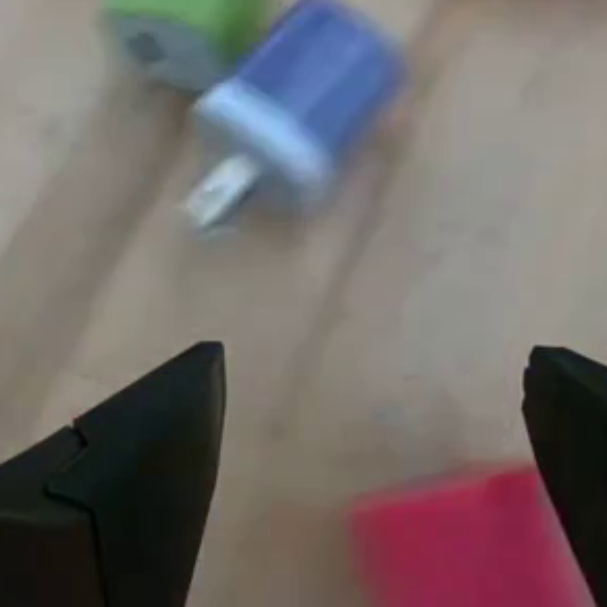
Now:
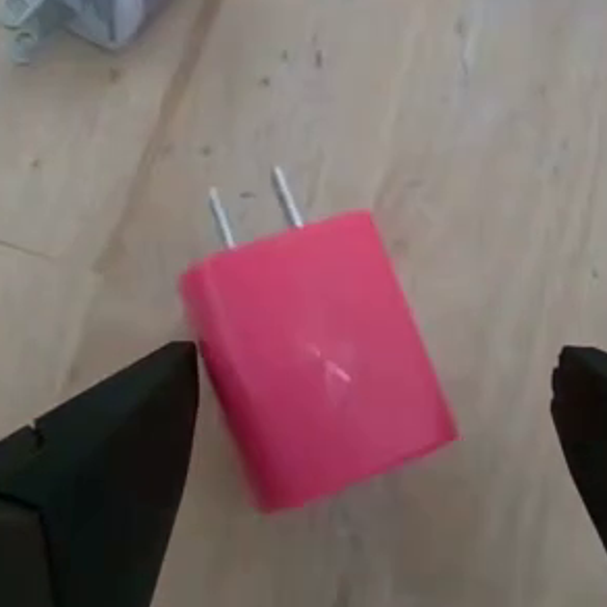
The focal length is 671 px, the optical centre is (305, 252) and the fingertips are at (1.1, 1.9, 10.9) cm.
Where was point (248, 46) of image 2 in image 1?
[422, 214]
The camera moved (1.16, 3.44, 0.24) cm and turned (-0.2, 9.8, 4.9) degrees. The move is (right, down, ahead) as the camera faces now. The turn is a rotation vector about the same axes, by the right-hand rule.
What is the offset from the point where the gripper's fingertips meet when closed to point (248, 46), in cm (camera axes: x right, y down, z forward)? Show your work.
Same point in image 1: (422, 214)
Lens distortion: small
With the camera's turn undone = (422, 214) rotated by (0.2, -9.8, -4.9) degrees = (303, 207)
Disparity in y = 207 - 46 = 161 px
Pixels from centre = 207 - 252 = -45 px
Depth = (focal length * move down - pixels from centre * move ahead) / disparity = (671 * 3.44 - (-45) * 0.24) / 161 = (2308.24 - (-10.8)) / 161 = 2319.04 / 161 = 14.4 cm
Right of the camera = (x - centre x) * depth / focal length = (248 - 305) * 14.4 / 671 = -1.2 cm
Down from the camera = (y - centre y) * depth / focal length = (46 - 252) * 14.4 / 671 = -4.4 cm
From the fingertips = (right, down, depth) - fingertips = (-1.2, -4.4, 14.4) - (1.1, 1.9, 10.9) = (-2.3, -6.3, 3.5) cm
Would the fingertips close on that exact spot? no
